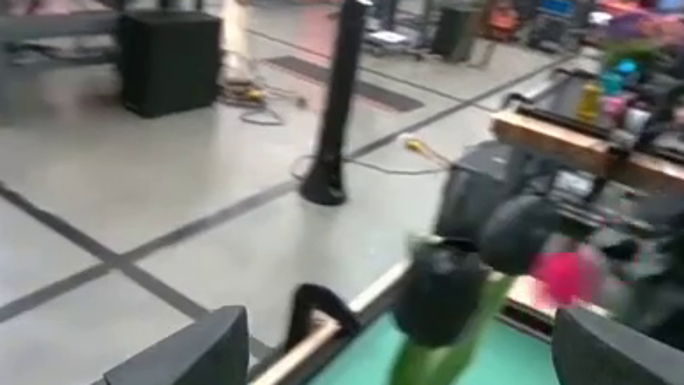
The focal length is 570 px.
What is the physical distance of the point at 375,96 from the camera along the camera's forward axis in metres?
4.743

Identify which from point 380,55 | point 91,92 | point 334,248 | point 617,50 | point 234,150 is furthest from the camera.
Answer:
point 380,55

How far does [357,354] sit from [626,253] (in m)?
0.320

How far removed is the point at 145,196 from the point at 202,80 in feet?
4.035

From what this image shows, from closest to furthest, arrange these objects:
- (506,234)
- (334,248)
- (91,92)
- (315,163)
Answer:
(506,234)
(334,248)
(315,163)
(91,92)

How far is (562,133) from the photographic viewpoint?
169.1cm

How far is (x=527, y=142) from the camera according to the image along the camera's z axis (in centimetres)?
169.6

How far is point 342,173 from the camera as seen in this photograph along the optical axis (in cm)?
298.4

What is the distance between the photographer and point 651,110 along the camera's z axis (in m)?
1.582

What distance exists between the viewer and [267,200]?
9.473 ft

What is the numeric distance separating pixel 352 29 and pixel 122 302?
1.510m

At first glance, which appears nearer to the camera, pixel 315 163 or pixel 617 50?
pixel 617 50

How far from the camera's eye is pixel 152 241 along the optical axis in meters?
2.405

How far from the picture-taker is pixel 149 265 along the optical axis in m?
2.246

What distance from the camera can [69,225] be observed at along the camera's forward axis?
2.421 meters

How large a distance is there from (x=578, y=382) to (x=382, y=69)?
216.05 inches

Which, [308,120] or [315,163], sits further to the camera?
[308,120]

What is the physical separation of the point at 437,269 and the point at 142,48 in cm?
353.7

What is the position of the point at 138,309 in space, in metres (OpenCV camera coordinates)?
(-0.714, 0.415, 1.998)

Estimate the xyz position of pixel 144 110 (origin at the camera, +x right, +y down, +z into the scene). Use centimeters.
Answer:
(-120.5, -49.4, 355.4)

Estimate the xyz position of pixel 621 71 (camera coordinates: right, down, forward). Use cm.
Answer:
(93.2, -40.2, 191.4)

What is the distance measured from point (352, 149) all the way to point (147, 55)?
1.329 m
